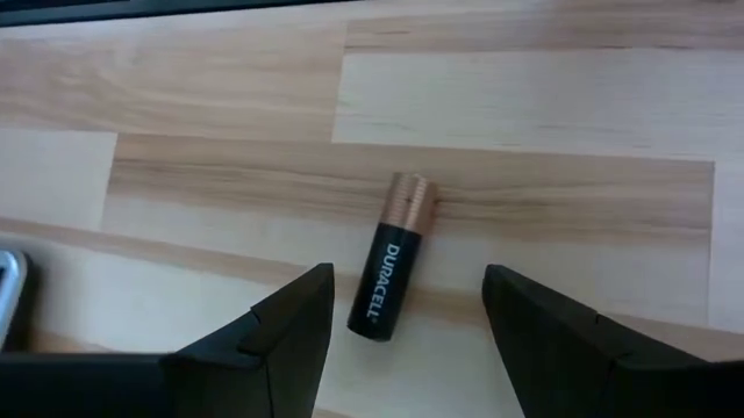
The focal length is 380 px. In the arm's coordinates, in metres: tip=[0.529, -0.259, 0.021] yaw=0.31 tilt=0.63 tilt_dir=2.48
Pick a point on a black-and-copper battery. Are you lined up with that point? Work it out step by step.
Black-and-copper battery: pixel (390, 256)
Where the gripper would land if lowered vertically: (410, 278)
Offset right in the picture ≈ -0.003 m
Offset up in the picture ≈ 0.007 m
Picture right, in the arm's axes = (cos(yaw), sin(yaw)) = (cos(0.31), sin(0.31)) = (0.952, 0.305)
Picture up, in the arm's axes = (-sin(yaw), cos(yaw)) = (-0.305, 0.952)
Move = offset right × picture right + offset up × picture up = -0.003 × (0.952, 0.305) + 0.007 × (-0.305, 0.952) = (-0.005, 0.006) m
Target = tip + move = (0.529, -0.259) + (-0.005, 0.006) = (0.524, -0.253) m
Length of the move = √((-0.005)² + 0.006²) = 0.008 m
Lined up (within 0.02 m)? 0.008 < 0.02, so yes
